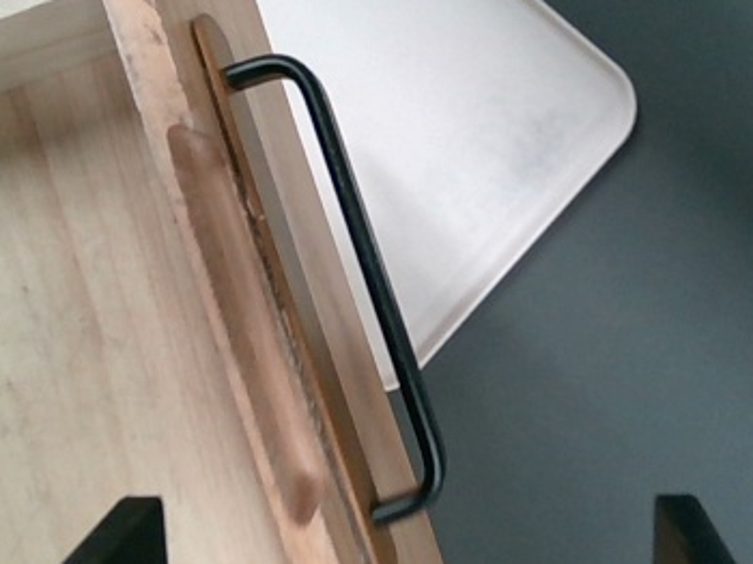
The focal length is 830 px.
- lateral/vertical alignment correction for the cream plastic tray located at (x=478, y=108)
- Right 0.023 m and up 0.079 m.
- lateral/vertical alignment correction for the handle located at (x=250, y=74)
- Left 0.060 m and up 0.088 m.
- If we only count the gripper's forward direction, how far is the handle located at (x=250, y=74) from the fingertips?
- 0.139 m.
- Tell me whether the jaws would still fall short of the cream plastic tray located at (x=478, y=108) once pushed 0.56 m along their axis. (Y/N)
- N.
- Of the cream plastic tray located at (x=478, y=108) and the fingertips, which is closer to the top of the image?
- The cream plastic tray located at (x=478, y=108).
